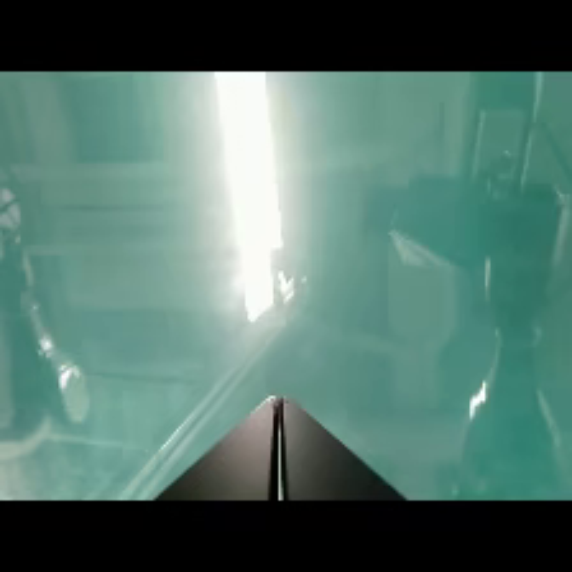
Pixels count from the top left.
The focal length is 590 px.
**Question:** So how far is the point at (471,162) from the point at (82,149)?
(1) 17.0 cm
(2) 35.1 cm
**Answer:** 1

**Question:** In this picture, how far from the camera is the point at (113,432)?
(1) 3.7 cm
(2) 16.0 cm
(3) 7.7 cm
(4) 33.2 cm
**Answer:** 4

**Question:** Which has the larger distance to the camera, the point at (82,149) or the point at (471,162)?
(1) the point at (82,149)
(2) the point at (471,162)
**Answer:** 1

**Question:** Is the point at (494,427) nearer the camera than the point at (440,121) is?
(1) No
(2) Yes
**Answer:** 1

